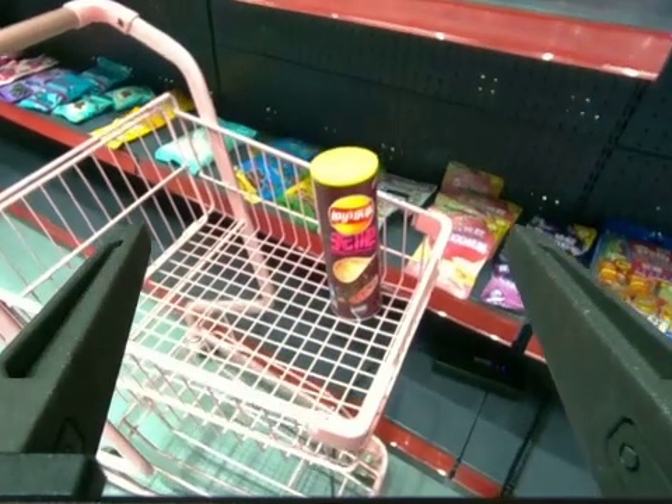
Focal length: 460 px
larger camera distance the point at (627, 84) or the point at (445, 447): point at (445, 447)
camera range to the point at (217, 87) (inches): 43.7
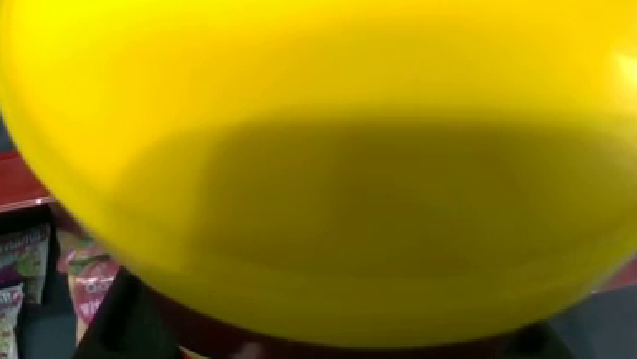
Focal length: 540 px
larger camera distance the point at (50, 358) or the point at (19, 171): point at (50, 358)
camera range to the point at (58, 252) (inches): 29.0
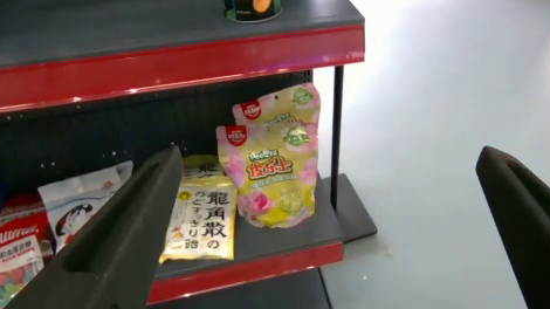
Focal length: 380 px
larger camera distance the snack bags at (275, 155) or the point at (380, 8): point at (380, 8)
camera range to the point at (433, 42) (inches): 91.7
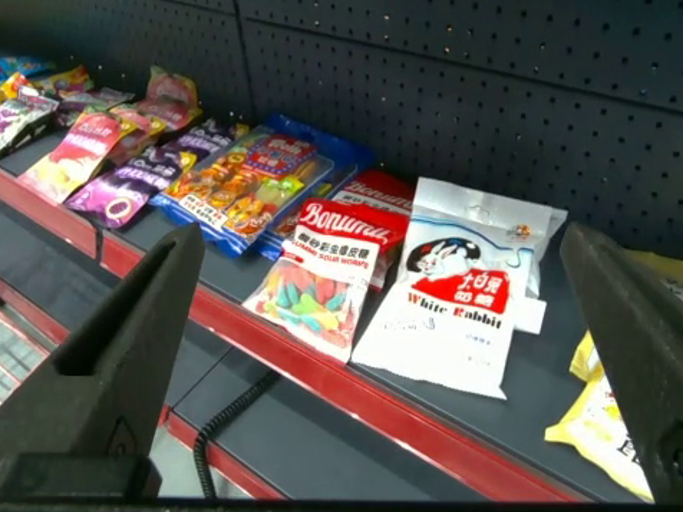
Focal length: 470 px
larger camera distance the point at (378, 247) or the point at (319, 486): point at (319, 486)
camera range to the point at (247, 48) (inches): 26.3
